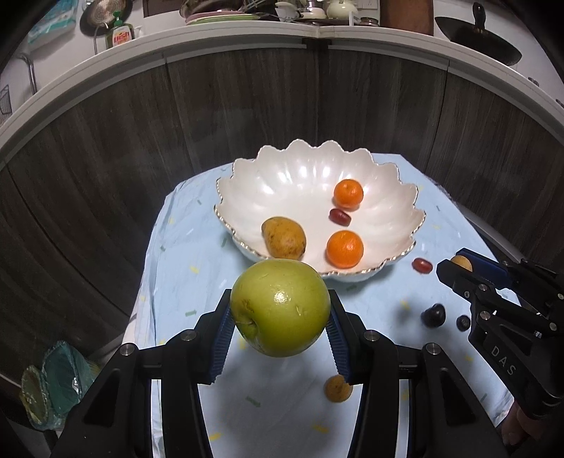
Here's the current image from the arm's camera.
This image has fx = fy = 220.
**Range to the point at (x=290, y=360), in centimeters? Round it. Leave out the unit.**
19

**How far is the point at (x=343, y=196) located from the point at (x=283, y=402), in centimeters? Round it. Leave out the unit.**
28

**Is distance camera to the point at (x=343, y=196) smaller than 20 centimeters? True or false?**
False.

